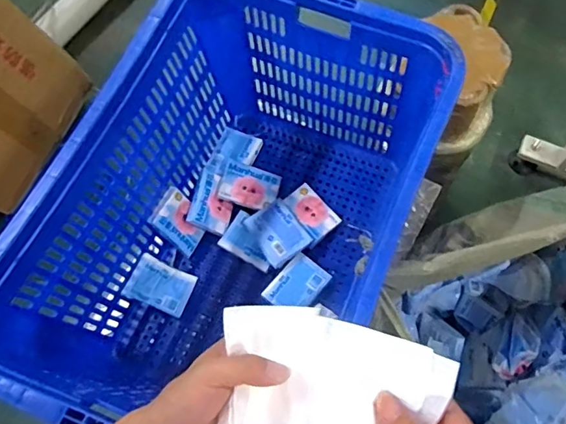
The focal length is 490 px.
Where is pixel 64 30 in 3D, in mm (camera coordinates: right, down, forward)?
(-928, -774, 2245)

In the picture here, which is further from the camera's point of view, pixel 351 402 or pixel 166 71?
pixel 166 71

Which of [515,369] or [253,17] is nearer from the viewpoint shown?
[515,369]

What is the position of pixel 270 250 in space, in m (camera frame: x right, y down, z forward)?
(-0.024, 0.080, 1.016)

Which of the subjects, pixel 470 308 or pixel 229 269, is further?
pixel 229 269

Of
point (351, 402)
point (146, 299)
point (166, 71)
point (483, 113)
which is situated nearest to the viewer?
point (351, 402)

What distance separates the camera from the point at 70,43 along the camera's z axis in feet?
7.474

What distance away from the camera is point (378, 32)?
0.850 metres

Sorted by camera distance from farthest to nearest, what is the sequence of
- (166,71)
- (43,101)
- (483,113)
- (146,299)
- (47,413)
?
(43,101) > (483,113) > (146,299) > (166,71) > (47,413)

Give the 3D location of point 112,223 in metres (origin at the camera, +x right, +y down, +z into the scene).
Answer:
(-0.294, 0.021, 0.893)

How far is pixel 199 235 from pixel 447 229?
532 mm

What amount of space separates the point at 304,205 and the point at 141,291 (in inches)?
14.84

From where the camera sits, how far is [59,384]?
0.735 meters

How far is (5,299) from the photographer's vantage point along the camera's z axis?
0.741 meters

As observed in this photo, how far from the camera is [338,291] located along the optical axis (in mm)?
1031

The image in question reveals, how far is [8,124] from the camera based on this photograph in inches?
67.87

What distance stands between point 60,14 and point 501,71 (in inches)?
75.43

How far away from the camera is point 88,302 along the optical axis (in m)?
0.932

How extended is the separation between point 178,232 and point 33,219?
1.120 feet

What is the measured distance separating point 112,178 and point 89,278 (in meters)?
0.189

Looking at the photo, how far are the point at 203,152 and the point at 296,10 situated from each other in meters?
0.392

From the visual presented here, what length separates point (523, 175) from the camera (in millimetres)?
1859

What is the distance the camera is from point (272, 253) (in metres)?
1.009
